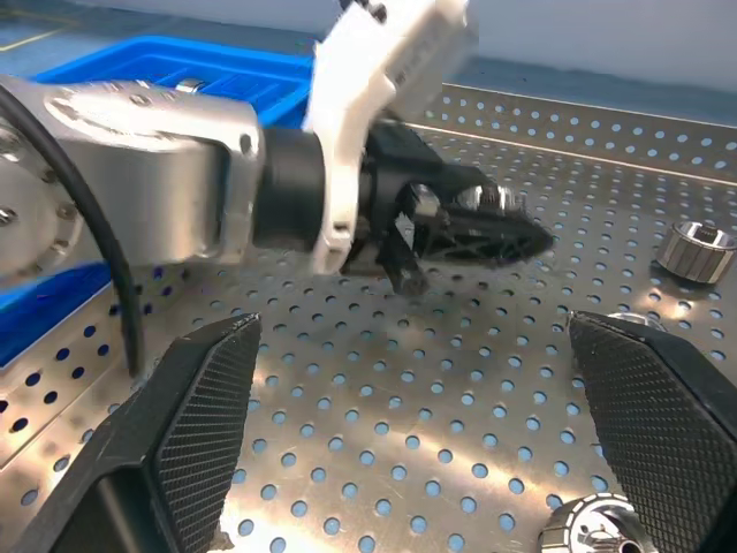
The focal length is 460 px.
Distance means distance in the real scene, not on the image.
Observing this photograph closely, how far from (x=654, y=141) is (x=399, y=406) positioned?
306mm

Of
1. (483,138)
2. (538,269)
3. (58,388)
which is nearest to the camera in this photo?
(58,388)

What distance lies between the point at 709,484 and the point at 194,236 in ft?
0.52

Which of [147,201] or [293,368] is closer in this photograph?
[147,201]

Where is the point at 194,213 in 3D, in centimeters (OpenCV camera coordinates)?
(-5.9, -2.2, 16.2)

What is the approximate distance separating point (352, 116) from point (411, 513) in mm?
159

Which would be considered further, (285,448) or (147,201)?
(285,448)

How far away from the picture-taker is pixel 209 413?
0.239 ft

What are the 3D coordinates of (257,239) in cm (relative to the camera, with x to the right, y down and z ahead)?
(-4.2, -1.5, 18.8)

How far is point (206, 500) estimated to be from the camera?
0.239ft

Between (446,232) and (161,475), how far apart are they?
0.519 feet

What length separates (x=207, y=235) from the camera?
17.2cm

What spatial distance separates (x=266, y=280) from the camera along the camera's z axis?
289mm

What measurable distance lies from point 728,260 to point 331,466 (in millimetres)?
254

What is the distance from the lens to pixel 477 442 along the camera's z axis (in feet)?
0.68

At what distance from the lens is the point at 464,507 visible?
18.9cm

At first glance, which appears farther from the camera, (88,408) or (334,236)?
(88,408)

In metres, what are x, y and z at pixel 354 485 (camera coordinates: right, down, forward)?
(-0.003, 0.091, 0.196)

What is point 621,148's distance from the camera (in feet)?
1.22

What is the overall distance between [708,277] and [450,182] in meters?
0.18

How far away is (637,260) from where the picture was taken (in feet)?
0.97

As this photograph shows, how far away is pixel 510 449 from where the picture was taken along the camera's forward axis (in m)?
0.20

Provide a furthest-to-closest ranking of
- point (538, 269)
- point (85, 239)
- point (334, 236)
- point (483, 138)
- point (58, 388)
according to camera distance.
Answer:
point (483, 138) → point (538, 269) → point (58, 388) → point (334, 236) → point (85, 239)
